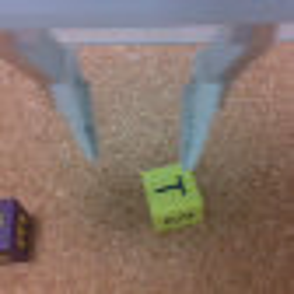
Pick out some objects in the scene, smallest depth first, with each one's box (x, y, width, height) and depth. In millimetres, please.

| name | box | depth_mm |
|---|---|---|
| yellow-green letter cube | [144, 164, 59, 67] | 251 |
| purple letter cube | [0, 200, 32, 62] | 254 |

